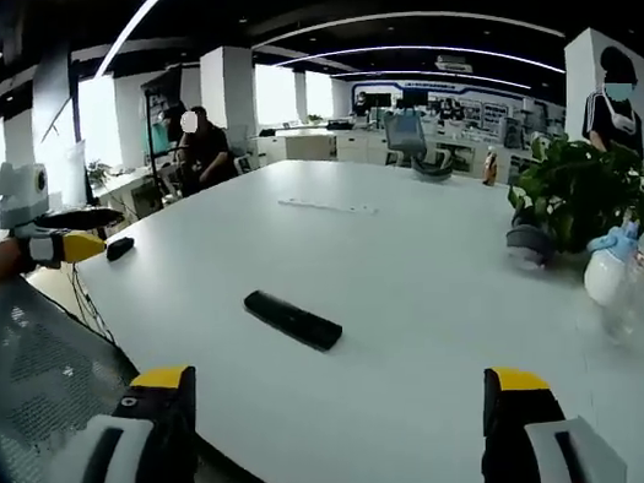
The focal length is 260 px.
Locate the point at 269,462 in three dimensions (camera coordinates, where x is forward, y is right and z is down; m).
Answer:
(0.165, -0.052, 0.196)

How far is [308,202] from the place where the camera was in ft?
2.389

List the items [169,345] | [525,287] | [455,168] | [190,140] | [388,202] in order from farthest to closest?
[455,168] > [190,140] > [388,202] > [525,287] > [169,345]

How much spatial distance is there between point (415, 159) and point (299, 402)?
3.169ft

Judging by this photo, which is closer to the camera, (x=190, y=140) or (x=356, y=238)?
(x=356, y=238)

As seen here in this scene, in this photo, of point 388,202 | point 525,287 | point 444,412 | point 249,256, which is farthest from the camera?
point 388,202

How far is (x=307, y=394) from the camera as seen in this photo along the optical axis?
23.3cm

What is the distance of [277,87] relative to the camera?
4893mm

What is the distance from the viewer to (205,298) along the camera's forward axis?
0.384 meters

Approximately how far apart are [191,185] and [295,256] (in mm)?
2141

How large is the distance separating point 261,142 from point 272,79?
7.987 ft

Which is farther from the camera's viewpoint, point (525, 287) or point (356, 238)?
point (356, 238)

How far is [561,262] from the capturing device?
370 mm

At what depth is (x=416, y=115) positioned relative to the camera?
2.317 m

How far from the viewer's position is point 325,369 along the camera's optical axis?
10.25 inches

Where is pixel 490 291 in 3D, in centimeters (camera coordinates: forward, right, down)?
(33.9, 26.2, 7.6)

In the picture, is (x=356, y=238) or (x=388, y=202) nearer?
(x=356, y=238)

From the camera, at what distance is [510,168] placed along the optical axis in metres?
2.016

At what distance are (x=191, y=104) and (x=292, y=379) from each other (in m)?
5.196

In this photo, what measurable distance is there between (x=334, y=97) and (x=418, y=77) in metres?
2.122

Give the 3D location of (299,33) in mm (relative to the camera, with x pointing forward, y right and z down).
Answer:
(3566, -475, -3775)

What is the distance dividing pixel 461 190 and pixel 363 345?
0.715 metres

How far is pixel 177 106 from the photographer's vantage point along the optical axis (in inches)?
64.04
